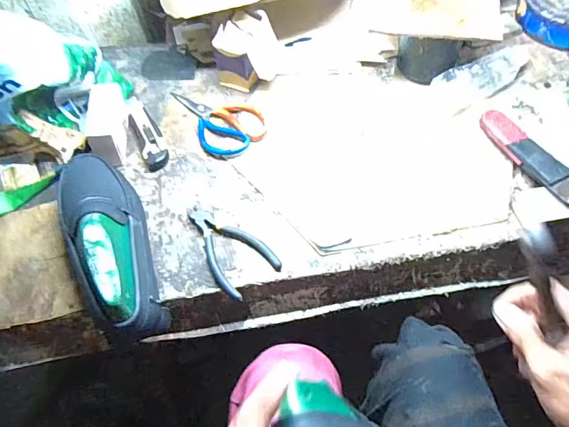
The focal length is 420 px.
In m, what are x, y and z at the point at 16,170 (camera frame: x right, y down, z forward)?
(-0.380, -0.061, 0.597)

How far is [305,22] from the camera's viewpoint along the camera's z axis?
731mm

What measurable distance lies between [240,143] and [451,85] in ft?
1.061

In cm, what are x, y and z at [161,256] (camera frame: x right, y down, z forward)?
(-15.9, 5.6, 54.2)

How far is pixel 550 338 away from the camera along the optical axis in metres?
0.339

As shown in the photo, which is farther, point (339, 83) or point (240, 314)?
point (339, 83)

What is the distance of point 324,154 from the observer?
617 mm

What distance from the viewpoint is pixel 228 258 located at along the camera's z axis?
53.5 centimetres

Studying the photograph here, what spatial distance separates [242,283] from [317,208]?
14.4 centimetres

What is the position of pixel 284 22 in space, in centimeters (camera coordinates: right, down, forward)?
(-0.1, -32.5, 71.8)

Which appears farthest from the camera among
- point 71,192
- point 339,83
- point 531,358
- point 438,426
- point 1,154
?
point 339,83

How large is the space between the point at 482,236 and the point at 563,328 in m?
0.209

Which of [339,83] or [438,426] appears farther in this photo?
[339,83]

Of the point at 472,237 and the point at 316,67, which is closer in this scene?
the point at 472,237

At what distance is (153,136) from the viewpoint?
2.082 feet

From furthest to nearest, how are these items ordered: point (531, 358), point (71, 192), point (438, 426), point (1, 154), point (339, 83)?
1. point (339, 83)
2. point (1, 154)
3. point (71, 192)
4. point (438, 426)
5. point (531, 358)

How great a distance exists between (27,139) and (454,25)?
2.017 feet

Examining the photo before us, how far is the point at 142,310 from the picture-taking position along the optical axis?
45.0 cm

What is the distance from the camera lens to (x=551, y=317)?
1.089 ft

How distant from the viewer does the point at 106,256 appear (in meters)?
0.439

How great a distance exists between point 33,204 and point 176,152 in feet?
0.693

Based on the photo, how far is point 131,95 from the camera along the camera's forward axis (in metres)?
0.705

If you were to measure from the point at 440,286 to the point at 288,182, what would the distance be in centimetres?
24.8
